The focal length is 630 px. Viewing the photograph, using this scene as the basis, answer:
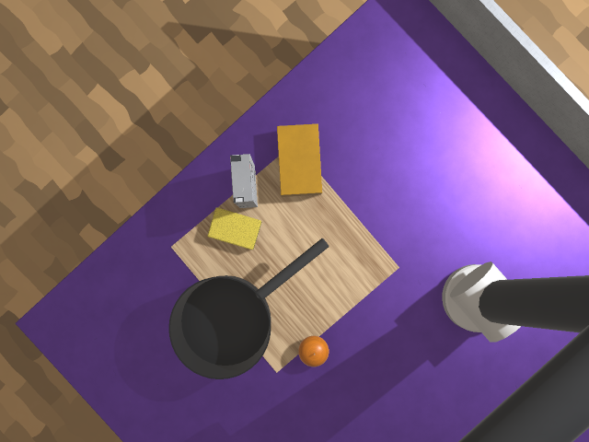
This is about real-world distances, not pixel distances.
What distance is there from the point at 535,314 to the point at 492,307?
0.154 meters

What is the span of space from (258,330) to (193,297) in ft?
0.504

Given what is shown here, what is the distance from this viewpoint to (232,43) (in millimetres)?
2000

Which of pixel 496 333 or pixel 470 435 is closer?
pixel 470 435

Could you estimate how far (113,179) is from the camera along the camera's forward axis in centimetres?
197.8

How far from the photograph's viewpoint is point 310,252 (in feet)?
3.970

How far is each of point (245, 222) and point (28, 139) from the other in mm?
1027

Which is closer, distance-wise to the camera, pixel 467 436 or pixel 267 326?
pixel 467 436

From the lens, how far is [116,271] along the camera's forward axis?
1.346 m

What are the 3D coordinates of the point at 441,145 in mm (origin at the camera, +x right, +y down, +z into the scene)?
(319, -163, 1365)

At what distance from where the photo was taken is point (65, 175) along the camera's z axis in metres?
1.977

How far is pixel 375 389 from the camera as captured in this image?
1.341 m

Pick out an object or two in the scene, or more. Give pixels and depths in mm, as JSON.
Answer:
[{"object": "pot", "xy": [227, 320], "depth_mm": 1337}, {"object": "box", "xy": [243, 180], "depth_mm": 1176}, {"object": "sponge", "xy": [234, 228], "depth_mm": 1315}]

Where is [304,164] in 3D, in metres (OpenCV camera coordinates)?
(0.020, -0.118, 1.304)

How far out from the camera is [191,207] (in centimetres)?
135.3

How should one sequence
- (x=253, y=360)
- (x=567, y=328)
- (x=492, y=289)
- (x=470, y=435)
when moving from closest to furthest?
(x=470, y=435)
(x=567, y=328)
(x=492, y=289)
(x=253, y=360)

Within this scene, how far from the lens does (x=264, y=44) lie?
2.001m

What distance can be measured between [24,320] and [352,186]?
761mm
